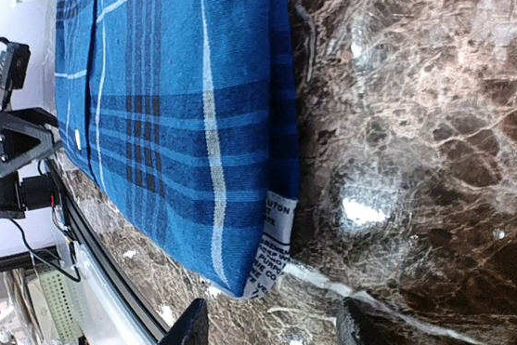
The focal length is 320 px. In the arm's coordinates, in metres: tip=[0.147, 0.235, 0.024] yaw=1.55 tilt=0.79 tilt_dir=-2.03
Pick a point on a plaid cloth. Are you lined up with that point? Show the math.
Plaid cloth: pixel (175, 86)
Spot straight below the gripper: (305, 291)
Error right in the image ~ -0.027 m
Error up in the image ~ 0.071 m
Image right, in the arm's axes = (cos(yaw), sin(yaw)) = (cos(1.55), sin(1.55)) = (0.021, 1.000)
Image up, in the arm's axes = (-sin(yaw), cos(yaw)) = (-1.000, 0.021)
Move = error right * image right + error up * image up = -0.027 * (0.021, 1.000) + 0.071 * (-1.000, 0.021) = (-0.072, -0.026) m
Goal = tip + move = (0.147, 0.235) + (-0.072, -0.026) = (0.075, 0.209) m
Length of the move = sqrt((-0.072)**2 + (-0.026)**2) = 0.077 m
Lined up (within 0.02 m)? 0.077 >= 0.02, so no
